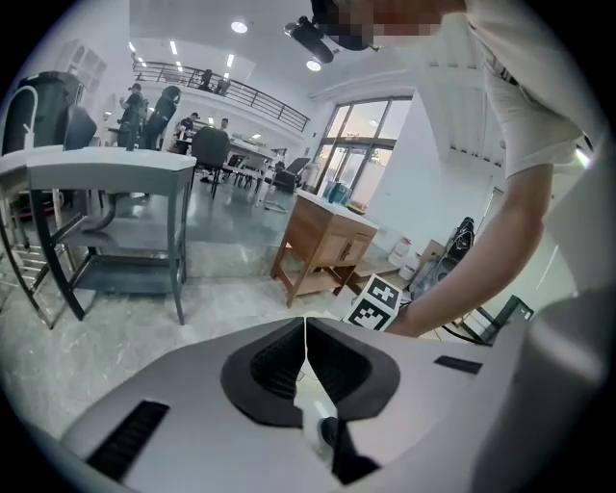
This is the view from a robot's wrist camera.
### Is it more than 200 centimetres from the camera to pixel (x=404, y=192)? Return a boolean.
true

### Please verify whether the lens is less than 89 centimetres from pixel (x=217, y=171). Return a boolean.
false

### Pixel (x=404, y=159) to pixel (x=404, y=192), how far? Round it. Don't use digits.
eighty-three centimetres

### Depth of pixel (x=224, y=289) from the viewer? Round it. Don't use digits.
ninety-four centimetres

